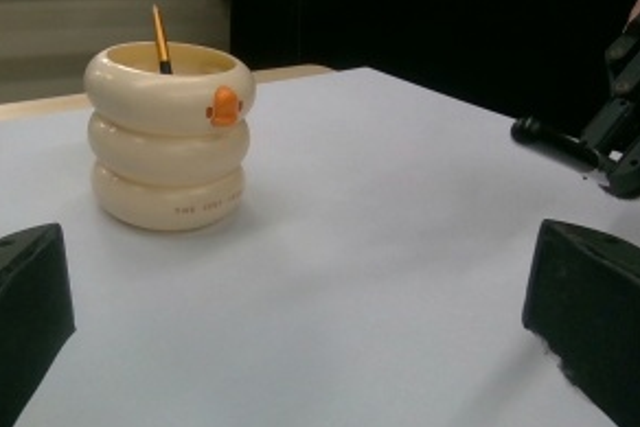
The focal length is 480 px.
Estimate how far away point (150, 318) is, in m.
0.237
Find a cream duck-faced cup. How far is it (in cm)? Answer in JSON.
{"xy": [167, 123], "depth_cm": 25.8}
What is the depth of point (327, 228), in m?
0.325
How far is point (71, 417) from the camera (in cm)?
18.7
